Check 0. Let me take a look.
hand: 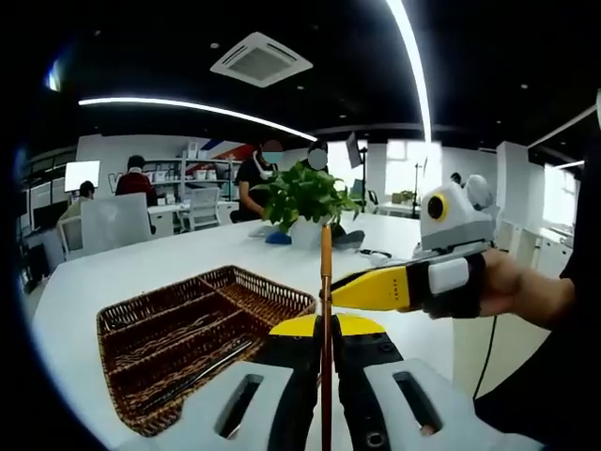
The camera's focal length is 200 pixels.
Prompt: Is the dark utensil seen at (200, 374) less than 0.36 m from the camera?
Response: Yes.

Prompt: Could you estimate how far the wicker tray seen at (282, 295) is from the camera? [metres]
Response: 0.36

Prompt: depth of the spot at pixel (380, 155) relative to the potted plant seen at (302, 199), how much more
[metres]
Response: 4.10

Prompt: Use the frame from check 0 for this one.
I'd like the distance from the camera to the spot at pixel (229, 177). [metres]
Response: 3.67

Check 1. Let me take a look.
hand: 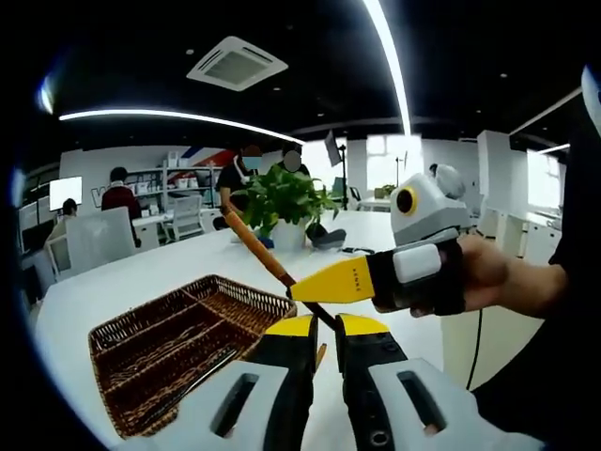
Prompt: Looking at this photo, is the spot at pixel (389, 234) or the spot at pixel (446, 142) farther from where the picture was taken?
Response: spot at pixel (446, 142)

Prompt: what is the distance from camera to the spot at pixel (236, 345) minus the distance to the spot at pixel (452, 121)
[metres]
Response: -2.87

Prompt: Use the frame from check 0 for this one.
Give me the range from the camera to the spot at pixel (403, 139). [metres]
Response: 4.39

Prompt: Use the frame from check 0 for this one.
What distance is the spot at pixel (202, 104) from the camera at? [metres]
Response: 2.42

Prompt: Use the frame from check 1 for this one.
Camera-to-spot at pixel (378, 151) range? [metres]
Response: 4.61

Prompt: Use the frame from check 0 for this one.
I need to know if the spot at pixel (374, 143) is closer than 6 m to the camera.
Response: Yes.

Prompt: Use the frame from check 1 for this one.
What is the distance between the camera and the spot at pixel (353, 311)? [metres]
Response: 0.36

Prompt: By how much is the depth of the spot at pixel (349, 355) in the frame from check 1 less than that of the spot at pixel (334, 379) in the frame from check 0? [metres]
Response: 0.14

